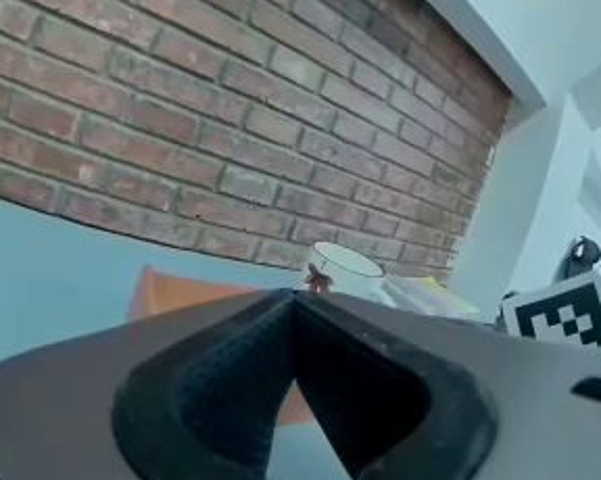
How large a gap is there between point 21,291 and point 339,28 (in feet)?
2.095

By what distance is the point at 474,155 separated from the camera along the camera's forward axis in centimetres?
86.7

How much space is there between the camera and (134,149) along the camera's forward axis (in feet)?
1.438

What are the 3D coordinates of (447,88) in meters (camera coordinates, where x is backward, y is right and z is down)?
(-0.711, 0.391, -0.370)

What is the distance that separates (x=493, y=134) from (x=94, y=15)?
108.7 cm

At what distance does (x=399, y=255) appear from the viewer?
84.4 cm

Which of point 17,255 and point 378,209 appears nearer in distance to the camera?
point 17,255

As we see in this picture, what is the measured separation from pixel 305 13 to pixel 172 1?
0.792 feet

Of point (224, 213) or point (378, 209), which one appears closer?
point (224, 213)

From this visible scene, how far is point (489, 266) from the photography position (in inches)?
36.41

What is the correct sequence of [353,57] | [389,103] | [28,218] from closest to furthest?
1. [28,218]
2. [353,57]
3. [389,103]

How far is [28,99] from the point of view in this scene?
0.332 metres

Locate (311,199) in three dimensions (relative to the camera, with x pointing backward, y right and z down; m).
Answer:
(-0.634, 0.023, -0.080)

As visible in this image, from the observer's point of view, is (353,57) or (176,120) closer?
(176,120)

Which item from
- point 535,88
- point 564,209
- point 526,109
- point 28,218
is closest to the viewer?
point 28,218

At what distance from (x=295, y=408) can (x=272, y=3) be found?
1.868 ft

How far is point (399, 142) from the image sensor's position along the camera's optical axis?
69.3 centimetres

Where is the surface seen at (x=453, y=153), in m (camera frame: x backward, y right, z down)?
(-0.810, 0.430, -0.221)

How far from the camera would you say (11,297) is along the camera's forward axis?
256 mm

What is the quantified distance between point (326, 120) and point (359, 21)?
0.218 m

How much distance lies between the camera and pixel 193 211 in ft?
1.729

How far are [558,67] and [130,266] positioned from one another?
4.010ft

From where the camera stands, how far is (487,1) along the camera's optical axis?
494 mm
